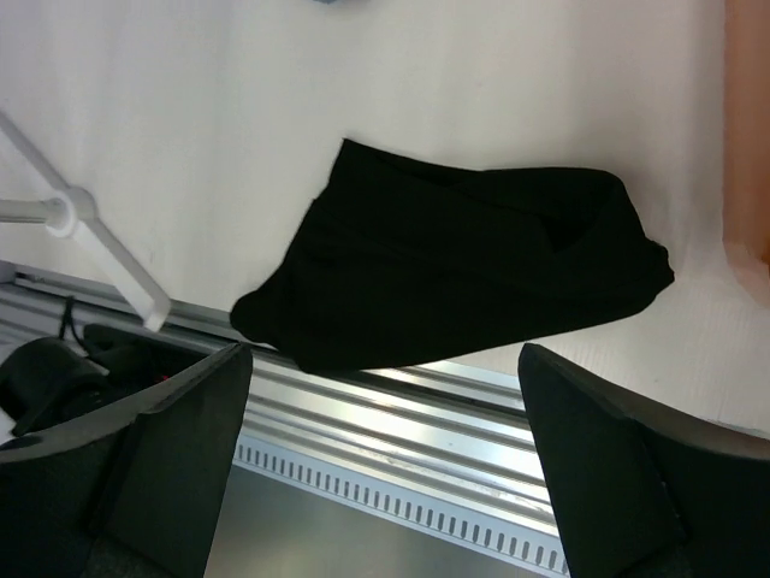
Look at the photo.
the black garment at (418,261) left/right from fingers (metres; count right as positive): 0.026
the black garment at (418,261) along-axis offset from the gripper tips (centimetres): 19.1
